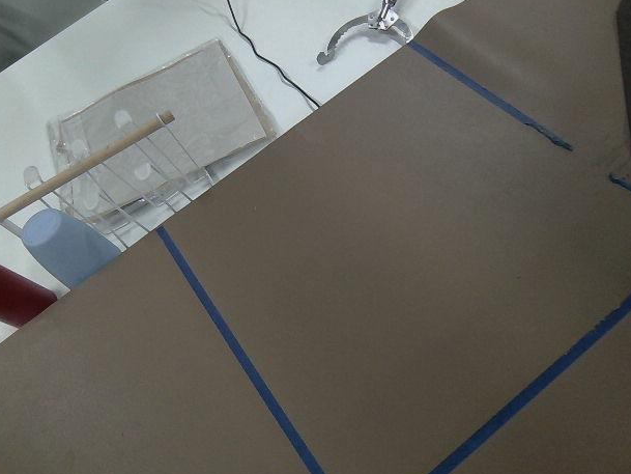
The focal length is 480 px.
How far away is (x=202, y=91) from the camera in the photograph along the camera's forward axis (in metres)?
0.83

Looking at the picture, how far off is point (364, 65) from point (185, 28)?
38.3cm

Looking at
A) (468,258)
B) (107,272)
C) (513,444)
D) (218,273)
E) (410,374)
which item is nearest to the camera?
(513,444)

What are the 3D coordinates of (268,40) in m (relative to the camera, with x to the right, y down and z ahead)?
(-0.083, -0.349, 0.864)

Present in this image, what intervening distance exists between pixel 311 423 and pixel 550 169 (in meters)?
0.36

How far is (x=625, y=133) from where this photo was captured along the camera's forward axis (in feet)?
1.66

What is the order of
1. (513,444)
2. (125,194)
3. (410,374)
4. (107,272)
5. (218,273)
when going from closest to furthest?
(513,444), (410,374), (218,273), (107,272), (125,194)

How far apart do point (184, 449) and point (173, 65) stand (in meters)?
0.68

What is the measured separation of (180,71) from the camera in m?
0.87

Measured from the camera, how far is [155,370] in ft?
1.66

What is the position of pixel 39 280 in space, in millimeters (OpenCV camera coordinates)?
(-408, 65, 718)

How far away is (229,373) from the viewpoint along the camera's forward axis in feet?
1.59

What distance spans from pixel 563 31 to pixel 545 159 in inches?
7.58

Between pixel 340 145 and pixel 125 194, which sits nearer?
pixel 340 145

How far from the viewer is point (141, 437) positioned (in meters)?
0.48

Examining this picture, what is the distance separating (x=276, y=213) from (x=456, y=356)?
9.99 inches

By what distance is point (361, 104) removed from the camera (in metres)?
0.61

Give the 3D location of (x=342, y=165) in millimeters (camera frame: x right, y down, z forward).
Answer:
(32, -85, 571)

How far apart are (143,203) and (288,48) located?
0.37m

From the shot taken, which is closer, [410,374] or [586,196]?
[410,374]

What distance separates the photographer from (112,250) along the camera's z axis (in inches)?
23.78

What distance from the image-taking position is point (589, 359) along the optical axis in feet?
1.36
